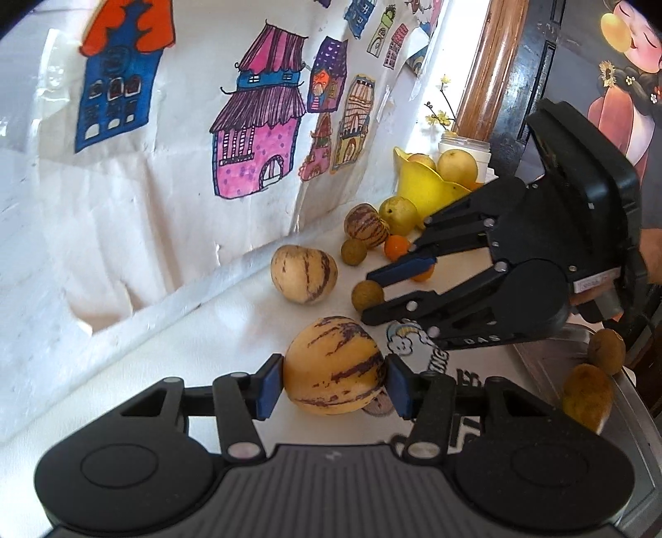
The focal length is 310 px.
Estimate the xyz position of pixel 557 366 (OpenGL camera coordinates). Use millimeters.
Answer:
(239, -86, -254)

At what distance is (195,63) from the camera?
0.335ft

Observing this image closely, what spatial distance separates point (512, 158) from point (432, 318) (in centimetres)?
70.5

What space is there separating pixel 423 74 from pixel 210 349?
20.07 inches

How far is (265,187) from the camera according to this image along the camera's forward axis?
0.199 m

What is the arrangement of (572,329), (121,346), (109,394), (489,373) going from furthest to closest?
1. (572,329)
2. (489,373)
3. (121,346)
4. (109,394)

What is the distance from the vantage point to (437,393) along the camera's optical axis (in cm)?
8.6

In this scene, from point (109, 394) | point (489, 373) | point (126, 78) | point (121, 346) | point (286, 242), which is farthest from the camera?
point (286, 242)

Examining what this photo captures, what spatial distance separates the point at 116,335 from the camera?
0.139 metres

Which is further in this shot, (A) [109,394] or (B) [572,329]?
(B) [572,329]

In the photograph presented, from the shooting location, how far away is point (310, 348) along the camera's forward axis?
137 mm

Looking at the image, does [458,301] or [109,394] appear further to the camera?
[458,301]

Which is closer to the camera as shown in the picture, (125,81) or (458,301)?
(125,81)

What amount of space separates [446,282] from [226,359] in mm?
259

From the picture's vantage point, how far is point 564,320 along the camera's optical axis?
12.1 centimetres

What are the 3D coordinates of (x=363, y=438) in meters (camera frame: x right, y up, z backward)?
(0.017, -0.084, -0.154)

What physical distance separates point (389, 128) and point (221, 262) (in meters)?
0.336

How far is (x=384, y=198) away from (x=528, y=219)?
361mm

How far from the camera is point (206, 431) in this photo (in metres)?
0.128

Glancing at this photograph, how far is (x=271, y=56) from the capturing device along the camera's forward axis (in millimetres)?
138

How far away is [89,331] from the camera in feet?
0.284

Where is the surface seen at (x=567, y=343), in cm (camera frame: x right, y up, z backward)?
(28.9, -7.2, -29.2)

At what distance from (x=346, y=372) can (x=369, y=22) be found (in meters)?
0.279
